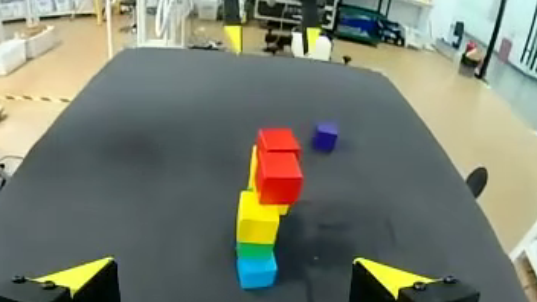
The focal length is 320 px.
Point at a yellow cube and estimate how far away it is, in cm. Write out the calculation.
Pixel: (258, 221)
Endpoints: (238, 217), (278, 217)
Apparent size = 278 - 238 = 40 px
Real size ~ 3.0 cm
Depth = focal length * real size / apparent size = 320 * 3.0 / 40 = 24.0 cm
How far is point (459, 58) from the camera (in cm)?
375.8
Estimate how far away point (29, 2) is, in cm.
294.3
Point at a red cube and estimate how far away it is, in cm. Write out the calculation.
Pixel: (278, 170)
Endpoints: (279, 153), (279, 203)
Apparent size = 203 - 153 = 50 px
Real size ~ 3.9 cm
Depth = focal length * real size / apparent size = 320 * 3.9 / 50 = 25.0 cm
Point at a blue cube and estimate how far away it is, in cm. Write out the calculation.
Pixel: (258, 272)
Endpoints: (239, 274), (277, 271)
Apparent size = sqrt((277 - 239)**2 + (274 - 271)**2) = 38 px
Real size ~ 3.3 cm
Depth = focal length * real size / apparent size = 320 * 3.3 / 38 = 27.8 cm
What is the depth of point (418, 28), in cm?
410.3
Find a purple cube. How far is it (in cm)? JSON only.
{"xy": [325, 131], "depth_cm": 46.0}
